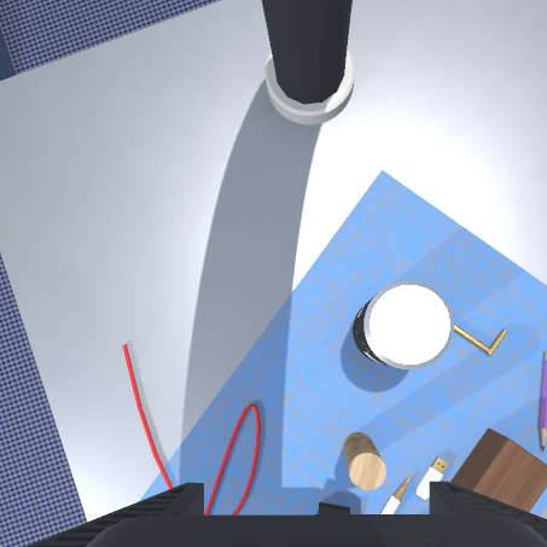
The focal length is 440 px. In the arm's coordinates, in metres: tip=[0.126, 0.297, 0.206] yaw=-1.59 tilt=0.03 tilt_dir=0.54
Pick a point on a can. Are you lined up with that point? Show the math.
Can: pixel (405, 326)
Where the gripper would land: (319, 399)
Error right in the picture ~ 0.064 m
Error up in the picture ~ 0.067 m
Picture right, in the arm's axes = (cos(yaw), sin(yaw)) = (cos(-1.59), sin(-1.59)) = (-0.019, -1.000)
Picture up, in the arm's axes = (-sin(yaw), cos(yaw)) = (1.000, -0.019)
Move = error right * picture right + error up * picture up = 0.064 * (-0.019, -1.000) + 0.067 * (1.000, -0.019) = (0.066, -0.065) m
New position = tip + move = (0.126, 0.297) + (0.066, -0.065) = (0.192, 0.232) m
Length of the move = sqrt(0.066**2 + (-0.065)**2) = 0.093 m
Lined up (within 0.02 m)? 0.093 >= 0.02, so no
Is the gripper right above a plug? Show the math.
Plug: pixel (431, 475)
Where the gripper would land: (319, 399)
Error right in the picture ~ 0.109 m
Error up in the picture ~ -0.073 m
Picture right, in the arm's axes = (cos(yaw), sin(yaw)) = (cos(-1.59), sin(-1.59)) = (-0.019, -1.000)
Picture up, in the arm's axes = (-sin(yaw), cos(yaw)) = (1.000, -0.019)
Move = error right * picture right + error up * picture up = 0.109 * (-0.019, -1.000) + (-0.073) * (1.000, -0.019) = (-0.075, -0.108) m
New position = tip + move = (0.126, 0.297) + (-0.075, -0.108) = (0.051, 0.189) m
Length of the move = sqrt((-0.075)**2 + (-0.108)**2) = 0.131 m
Lined up (within 0.02 m)? 0.131 >= 0.02, so no
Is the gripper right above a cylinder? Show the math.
Cylinder: pixel (364, 461)
Where the gripper would land: (319, 399)
Error right in the picture ~ 0.037 m
Error up in the picture ~ -0.040 m
Picture right, in the arm's axes = (cos(yaw), sin(yaw)) = (cos(-1.59), sin(-1.59)) = (-0.019, -1.000)
Picture up, in the arm's axes = (-sin(yaw), cos(yaw)) = (1.000, -0.019)
Move = error right * picture right + error up * picture up = 0.037 * (-0.019, -1.000) + (-0.040) * (1.000, -0.019) = (-0.041, -0.036) m
New position = tip + move = (0.126, 0.297) + (-0.041, -0.036) = (0.085, 0.261) m
Length of the move = sqrt((-0.041)**2 + (-0.036)**2) = 0.055 m
Lined up (within 0.02 m)? 0.055 >= 0.02, so no
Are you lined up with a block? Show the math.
Block: pixel (504, 471)
Where the gripper would land: (319, 399)
Error right in the picture ~ 0.161 m
Error up in the picture ~ -0.057 m
Picture right, in the arm's axes = (cos(yaw), sin(yaw)) = (cos(-1.59), sin(-1.59)) = (-0.019, -1.000)
Picture up, in the arm's axes = (-sin(yaw), cos(yaw)) = (1.000, -0.019)
Move = error right * picture right + error up * picture up = 0.161 * (-0.019, -1.000) + (-0.057) * (1.000, -0.019) = (-0.060, -0.160) m
New position = tip + move = (0.126, 0.297) + (-0.060, -0.160) = (0.066, 0.137) m
Length of the move = sqrt((-0.060)**2 + (-0.160)**2) = 0.171 m
Lined up (within 0.02 m)? 0.171 >= 0.02, so no
